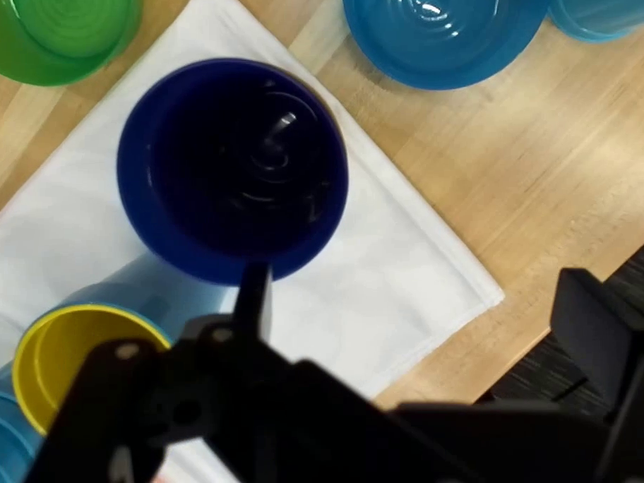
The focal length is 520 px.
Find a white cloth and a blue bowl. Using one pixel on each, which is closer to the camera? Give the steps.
White cloth: pixel (394, 286), depth ≈ 39.5 cm
Blue bowl: pixel (444, 26), depth ≈ 34.5 cm
Depths: 34.5 < 39.5
Closer to the camera: blue bowl
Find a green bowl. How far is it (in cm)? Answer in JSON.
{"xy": [46, 25], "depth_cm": 35.4}
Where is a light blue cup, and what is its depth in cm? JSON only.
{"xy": [604, 3], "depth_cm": 28.0}
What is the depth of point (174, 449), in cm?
44.2
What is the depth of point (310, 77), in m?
0.356
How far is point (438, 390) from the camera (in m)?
0.422
